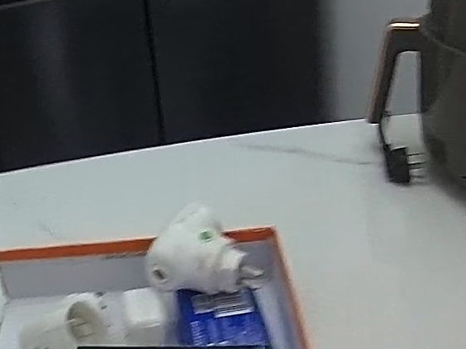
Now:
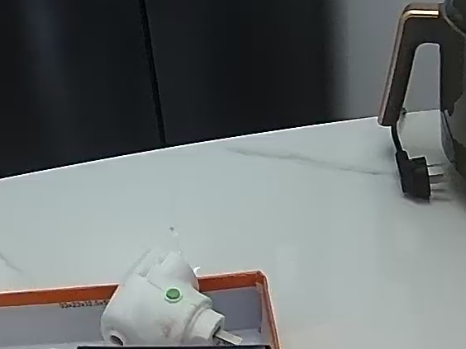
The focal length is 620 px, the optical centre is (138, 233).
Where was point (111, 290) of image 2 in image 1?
[149, 242]
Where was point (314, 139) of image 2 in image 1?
[312, 136]
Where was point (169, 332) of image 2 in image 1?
[203, 265]
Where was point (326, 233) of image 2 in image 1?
[323, 209]
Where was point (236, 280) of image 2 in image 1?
[251, 234]
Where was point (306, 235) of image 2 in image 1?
[306, 211]
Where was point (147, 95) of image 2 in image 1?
[151, 110]
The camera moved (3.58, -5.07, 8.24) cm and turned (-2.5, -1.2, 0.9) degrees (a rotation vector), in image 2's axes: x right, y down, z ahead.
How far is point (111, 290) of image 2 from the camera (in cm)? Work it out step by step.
Same point in image 1: (149, 242)
Lens distortion: small
Without the rotation = (149, 242) rotated by (2.5, 1.2, -0.9) degrees = (162, 215)
Shift in y = 215 - 290 = -75 px
Pixels from centre = 215 - 233 = -18 px
Depth = (focal length * move down - pixels from centre * move ahead) / shift = (620 * (-5.07) - (-18) * 8.24) / (-75) = (-3143.4 - (-148.32)) / (-75) = -2995.08 / (-75) = 39.9 cm
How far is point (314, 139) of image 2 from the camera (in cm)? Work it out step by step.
Same point in image 1: (312, 136)
Lens distortion: too large to triangulate
Depth by eye: about 61.1 cm
